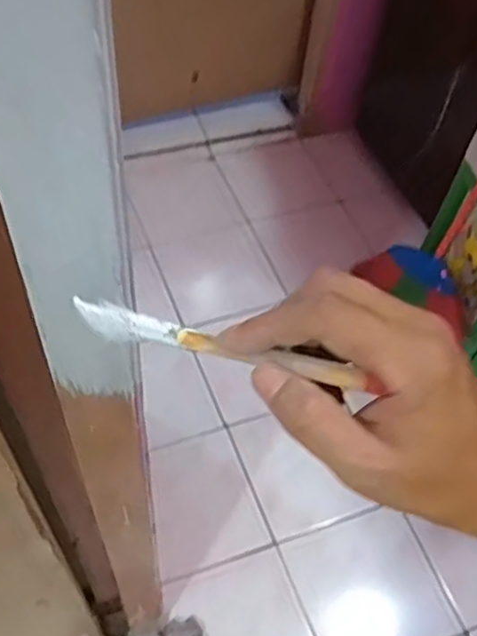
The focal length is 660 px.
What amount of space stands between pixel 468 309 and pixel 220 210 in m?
0.750

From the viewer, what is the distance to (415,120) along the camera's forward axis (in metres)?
1.859

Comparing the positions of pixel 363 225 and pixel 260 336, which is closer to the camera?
pixel 260 336

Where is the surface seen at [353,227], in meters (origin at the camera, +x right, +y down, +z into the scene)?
(0.338, -0.263, 2.007)

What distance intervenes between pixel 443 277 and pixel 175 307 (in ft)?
2.153

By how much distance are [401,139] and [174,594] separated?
4.466 ft

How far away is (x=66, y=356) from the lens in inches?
17.92

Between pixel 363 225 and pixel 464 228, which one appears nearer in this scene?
pixel 464 228

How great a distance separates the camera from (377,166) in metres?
2.044

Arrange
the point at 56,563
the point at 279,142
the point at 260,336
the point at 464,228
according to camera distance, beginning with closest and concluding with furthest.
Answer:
the point at 260,336 → the point at 56,563 → the point at 464,228 → the point at 279,142

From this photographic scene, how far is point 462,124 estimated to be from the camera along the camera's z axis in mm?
1727

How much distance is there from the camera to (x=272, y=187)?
82.98 inches

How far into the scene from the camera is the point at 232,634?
126.1 centimetres

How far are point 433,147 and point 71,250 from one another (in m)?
1.649

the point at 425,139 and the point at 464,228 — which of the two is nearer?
the point at 464,228

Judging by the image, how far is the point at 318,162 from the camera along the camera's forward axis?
2125 mm

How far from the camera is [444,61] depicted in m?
1.716

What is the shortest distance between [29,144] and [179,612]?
1176 millimetres

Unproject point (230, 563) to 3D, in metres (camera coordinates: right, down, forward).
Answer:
(-0.017, 0.535, 1.388)

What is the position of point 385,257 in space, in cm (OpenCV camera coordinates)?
(36.3, -14.7, 167.8)

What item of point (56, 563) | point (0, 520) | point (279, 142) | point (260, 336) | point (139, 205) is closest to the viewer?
point (260, 336)

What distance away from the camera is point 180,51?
6.522 ft

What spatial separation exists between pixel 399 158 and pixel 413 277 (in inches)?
18.64
